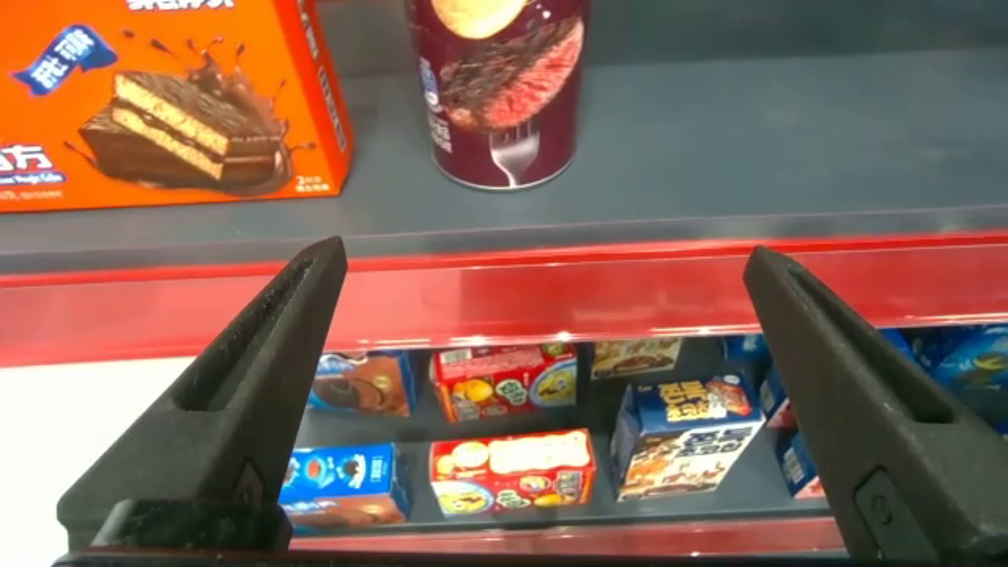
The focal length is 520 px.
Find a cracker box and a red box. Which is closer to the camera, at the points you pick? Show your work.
Cracker box: at (520, 471), depth ≈ 46.4 cm
Red box: at (495, 380), depth ≈ 54.0 cm
Comparison: 46.4 < 54.0
Answer: cracker box
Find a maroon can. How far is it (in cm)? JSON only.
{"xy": [498, 46], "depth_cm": 17.7}
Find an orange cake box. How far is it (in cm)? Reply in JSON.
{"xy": [174, 101], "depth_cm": 19.0}
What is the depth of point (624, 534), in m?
0.500
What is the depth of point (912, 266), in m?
0.200
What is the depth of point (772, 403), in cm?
54.3
